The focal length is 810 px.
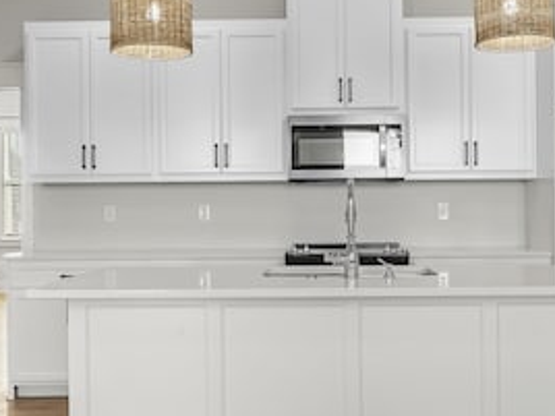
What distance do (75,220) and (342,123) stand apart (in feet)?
6.29

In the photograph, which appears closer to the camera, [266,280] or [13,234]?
[266,280]

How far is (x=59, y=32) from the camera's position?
5.06 metres

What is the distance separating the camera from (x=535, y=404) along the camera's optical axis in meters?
2.91

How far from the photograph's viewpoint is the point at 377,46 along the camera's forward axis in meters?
4.91

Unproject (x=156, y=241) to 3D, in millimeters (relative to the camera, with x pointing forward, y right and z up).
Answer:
(5469, -803, -216)

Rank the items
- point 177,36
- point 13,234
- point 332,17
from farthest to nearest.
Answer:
point 13,234
point 332,17
point 177,36

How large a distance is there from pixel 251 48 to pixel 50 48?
49.4 inches

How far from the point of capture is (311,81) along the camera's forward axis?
4.94m

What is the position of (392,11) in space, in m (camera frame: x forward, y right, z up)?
(4.89, 0.71, 1.21)

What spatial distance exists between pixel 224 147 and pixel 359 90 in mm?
914

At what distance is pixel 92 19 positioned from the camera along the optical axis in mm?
5400

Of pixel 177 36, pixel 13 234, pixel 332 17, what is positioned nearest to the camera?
pixel 177 36

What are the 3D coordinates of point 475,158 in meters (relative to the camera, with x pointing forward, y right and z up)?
(4.95, 1.23, 0.31)

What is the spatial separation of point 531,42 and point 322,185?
2599mm

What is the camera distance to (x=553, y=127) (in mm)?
4568

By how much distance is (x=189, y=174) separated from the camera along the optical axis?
5112 mm

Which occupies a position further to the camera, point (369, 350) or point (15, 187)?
point (15, 187)

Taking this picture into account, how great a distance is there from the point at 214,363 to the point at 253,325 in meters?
0.20

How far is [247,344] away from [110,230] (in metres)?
2.73

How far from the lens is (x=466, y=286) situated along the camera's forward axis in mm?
2844

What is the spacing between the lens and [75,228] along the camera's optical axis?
550 cm

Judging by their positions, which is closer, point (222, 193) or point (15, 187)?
point (222, 193)
